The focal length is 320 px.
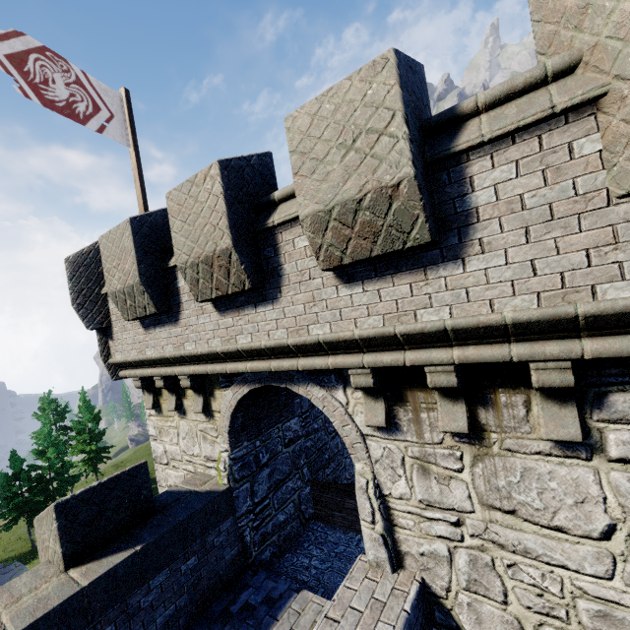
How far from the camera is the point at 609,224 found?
253cm

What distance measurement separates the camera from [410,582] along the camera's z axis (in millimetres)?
4168

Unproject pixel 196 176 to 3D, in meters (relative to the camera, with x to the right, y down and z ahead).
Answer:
(-1.71, -2.00, 4.55)

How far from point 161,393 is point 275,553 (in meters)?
4.40

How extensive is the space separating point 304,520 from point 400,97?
338 inches

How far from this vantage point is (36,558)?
25078mm

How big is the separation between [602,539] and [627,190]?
3302mm

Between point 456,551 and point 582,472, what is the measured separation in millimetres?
1843

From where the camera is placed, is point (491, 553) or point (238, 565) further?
point (238, 565)

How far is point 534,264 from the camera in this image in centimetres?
284

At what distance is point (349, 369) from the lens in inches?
165

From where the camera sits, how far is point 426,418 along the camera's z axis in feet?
13.1

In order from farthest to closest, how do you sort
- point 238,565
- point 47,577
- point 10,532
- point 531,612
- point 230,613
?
point 10,532, point 238,565, point 230,613, point 47,577, point 531,612

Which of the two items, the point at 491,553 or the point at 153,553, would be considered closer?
the point at 491,553

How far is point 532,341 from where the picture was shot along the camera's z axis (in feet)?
9.91

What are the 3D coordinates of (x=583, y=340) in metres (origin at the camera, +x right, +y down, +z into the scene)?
(2.38, 0.22, 2.80)

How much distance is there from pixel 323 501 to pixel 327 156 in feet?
28.7

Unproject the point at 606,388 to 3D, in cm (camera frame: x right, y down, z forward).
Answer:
(278, 70, 300)

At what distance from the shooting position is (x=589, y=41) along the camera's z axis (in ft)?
8.14

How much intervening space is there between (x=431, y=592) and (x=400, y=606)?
0.63 metres

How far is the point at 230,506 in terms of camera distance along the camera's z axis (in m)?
6.14

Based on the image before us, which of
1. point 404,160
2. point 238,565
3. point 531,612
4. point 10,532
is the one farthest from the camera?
point 10,532

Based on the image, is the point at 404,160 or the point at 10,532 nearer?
the point at 404,160
